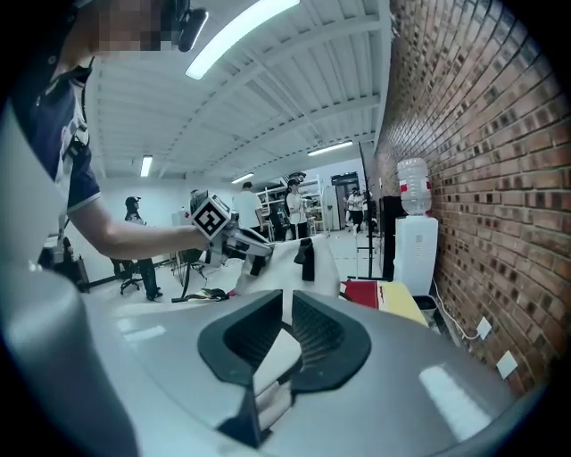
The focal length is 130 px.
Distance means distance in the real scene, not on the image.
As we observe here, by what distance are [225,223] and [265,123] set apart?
10.009 ft

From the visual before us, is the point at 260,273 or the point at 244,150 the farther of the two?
the point at 244,150

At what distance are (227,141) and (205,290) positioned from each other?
3.508 m

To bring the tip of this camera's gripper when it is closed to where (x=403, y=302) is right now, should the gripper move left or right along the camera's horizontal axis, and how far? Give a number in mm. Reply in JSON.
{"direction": "right", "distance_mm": 316}

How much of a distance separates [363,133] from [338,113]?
1553 mm

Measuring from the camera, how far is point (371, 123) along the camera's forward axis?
246.6cm

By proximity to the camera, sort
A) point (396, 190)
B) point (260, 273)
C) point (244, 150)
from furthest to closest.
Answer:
point (244, 150), point (396, 190), point (260, 273)

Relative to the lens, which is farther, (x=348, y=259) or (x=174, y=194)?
(x=174, y=194)

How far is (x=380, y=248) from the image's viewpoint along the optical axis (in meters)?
1.780

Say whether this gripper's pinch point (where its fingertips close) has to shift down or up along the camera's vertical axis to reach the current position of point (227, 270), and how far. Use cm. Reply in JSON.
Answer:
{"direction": "down", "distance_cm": 90.6}

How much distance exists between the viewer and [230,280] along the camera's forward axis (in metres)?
2.145

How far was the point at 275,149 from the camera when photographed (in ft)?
11.863

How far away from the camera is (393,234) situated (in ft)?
4.384

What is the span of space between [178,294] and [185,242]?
2.346 meters

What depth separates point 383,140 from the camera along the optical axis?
6.843ft

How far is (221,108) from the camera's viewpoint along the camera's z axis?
169.6 centimetres

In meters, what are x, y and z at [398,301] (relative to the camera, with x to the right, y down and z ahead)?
(0.298, 0.208, 0.279)

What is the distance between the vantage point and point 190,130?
5.804 feet

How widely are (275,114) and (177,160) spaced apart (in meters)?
2.897

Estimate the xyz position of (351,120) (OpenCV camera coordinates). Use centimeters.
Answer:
(142.4, -236.9, 244.2)

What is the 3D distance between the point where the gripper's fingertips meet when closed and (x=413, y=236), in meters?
1.131

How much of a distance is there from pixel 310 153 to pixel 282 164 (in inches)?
55.17

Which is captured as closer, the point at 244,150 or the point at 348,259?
the point at 348,259

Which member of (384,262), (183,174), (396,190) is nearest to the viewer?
(384,262)

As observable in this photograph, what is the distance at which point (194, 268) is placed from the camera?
9.084 ft

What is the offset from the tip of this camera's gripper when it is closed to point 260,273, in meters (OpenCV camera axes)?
(-0.063, 0.064, 0.204)

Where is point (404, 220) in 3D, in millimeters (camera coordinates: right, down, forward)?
(895, -33, 857)
